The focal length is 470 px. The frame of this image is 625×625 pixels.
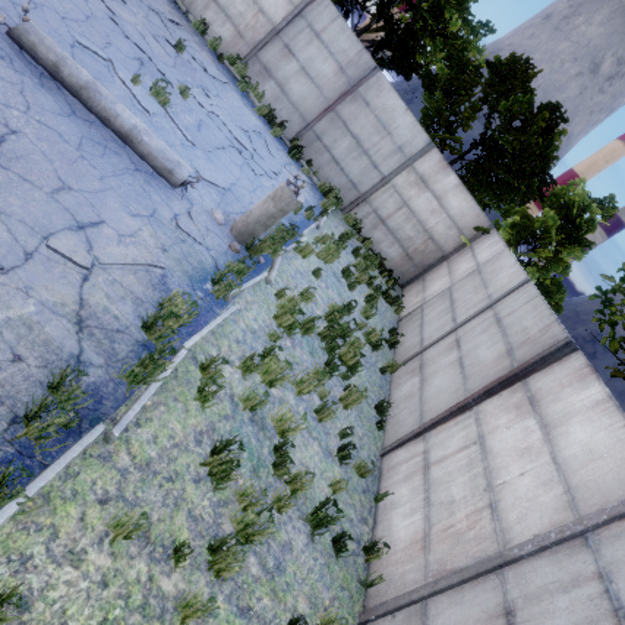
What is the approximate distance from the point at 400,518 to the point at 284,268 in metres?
4.99

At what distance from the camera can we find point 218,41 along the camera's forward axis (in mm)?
14429

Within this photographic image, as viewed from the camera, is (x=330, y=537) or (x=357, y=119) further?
(x=357, y=119)

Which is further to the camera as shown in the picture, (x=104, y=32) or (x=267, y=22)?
(x=267, y=22)

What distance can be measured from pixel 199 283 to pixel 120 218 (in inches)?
54.3

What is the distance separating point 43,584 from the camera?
358cm

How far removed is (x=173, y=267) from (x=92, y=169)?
170cm

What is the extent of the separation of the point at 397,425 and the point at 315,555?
349 centimetres

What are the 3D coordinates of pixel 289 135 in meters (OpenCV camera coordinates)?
(-0.75, -5.93, 15.09)

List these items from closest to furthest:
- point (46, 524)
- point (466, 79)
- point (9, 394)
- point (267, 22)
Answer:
point (46, 524)
point (9, 394)
point (267, 22)
point (466, 79)

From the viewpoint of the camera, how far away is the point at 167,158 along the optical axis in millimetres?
7399

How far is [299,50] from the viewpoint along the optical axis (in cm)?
1413

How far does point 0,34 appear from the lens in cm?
635

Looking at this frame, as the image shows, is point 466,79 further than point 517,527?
Yes

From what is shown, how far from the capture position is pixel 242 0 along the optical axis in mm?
13798

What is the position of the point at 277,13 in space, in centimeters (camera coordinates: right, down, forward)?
(-108, -930, 1372)

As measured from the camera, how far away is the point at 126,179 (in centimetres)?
687

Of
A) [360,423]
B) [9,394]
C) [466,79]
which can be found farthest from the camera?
[466,79]

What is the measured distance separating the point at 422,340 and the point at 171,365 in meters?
7.18

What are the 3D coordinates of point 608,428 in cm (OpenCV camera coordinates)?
(346, 133, 544)

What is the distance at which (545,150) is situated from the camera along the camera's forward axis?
15.9m

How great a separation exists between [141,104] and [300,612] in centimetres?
806

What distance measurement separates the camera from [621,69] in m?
66.1
